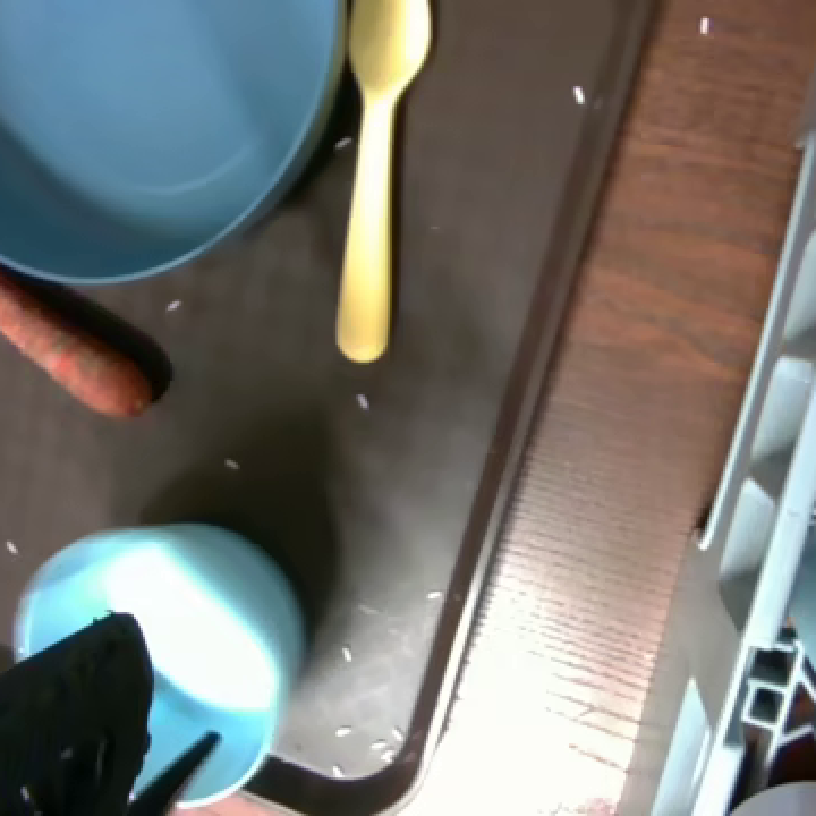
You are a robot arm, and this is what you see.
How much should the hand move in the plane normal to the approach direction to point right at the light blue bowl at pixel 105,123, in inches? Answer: 6.8 inches left, 2.0 inches up
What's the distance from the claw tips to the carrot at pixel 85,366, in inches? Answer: 11.1 inches
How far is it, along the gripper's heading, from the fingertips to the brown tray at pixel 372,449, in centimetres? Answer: 20.9 centimetres
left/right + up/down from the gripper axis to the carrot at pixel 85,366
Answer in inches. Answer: 6.8 inches left, 1.7 inches down
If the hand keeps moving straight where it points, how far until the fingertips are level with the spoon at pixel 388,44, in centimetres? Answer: 24.9 centimetres
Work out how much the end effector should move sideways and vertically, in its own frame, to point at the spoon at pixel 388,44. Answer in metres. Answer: 0.041 metres left, 0.080 metres up
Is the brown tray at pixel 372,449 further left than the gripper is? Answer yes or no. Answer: yes
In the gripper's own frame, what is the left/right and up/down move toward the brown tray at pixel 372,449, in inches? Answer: 2.0 inches left, 3.1 inches down
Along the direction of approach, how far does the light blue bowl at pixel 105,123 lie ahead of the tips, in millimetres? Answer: 272 millimetres
